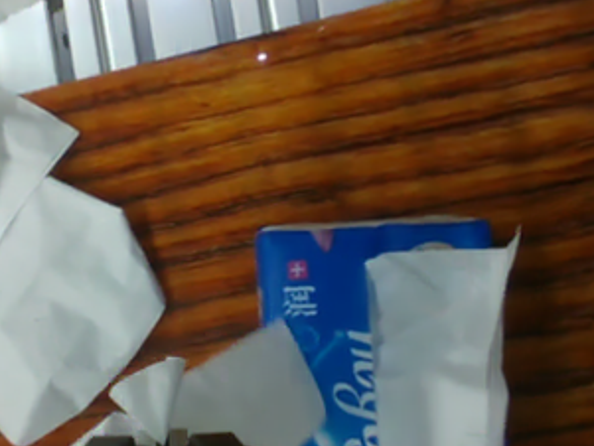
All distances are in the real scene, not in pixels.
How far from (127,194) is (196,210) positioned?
1.32 inches

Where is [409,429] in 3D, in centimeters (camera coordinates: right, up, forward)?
(4.2, -7.9, 35.2)

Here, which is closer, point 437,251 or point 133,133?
point 437,251

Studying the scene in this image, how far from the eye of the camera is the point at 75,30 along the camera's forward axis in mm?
414

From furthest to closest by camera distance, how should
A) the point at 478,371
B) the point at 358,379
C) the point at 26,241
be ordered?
the point at 26,241, the point at 358,379, the point at 478,371

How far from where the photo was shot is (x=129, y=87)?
0.413 metres

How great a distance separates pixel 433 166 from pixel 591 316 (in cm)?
9.5

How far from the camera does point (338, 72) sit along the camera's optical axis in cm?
41.5

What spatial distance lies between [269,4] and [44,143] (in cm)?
12.3

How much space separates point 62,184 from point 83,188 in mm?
13

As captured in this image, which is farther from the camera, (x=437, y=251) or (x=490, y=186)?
(x=490, y=186)

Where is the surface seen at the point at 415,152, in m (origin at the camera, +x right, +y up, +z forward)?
(0.053, 0.032, 0.416)

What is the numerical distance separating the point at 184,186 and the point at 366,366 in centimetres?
11.9

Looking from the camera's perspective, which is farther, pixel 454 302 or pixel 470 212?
pixel 470 212

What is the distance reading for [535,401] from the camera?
0.416 metres

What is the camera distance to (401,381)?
1.160 ft

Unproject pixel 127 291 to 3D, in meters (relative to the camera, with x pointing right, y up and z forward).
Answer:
(-0.077, -0.031, 0.400)

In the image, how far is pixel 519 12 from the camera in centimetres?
41.7

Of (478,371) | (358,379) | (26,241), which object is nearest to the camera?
(478,371)

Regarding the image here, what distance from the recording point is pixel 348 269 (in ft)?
1.203

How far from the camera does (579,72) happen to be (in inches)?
16.44

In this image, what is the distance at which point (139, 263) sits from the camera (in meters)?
0.401

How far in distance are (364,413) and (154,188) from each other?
0.455ft
